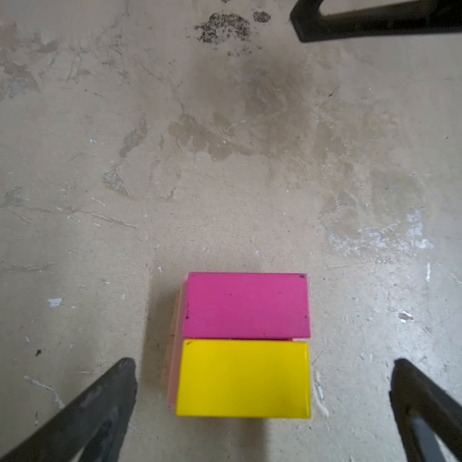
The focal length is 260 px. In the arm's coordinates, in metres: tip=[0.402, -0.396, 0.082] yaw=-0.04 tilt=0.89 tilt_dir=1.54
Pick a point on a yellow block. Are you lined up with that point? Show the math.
Yellow block: at (240, 377)
Spot straight below the gripper: (261, 373)
Gap right in the picture ≈ -0.009 m
Gap up in the picture ≈ -0.001 m
Picture right, in the arm's axes = (cos(yaw), sin(yaw)) = (cos(-0.04), sin(-0.04)) = (0.999, -0.040)
Picture up, in the arm's axes = (-sin(yaw), cos(yaw)) = (0.040, 0.999)
Move = gap right × picture right + gap up × picture up = -0.009 × (0.999, -0.040) + (-0.001) × (0.040, 0.999) = (-0.009, -0.001) m
New position = tip + move = (0.402, -0.396) + (-0.009, -0.001) = (0.393, -0.397) m
Length of the move = √((-0.009)² + (-0.001)²) = 0.009 m
Lined up (within 0.02 m)? 0.009 < 0.02, so yes
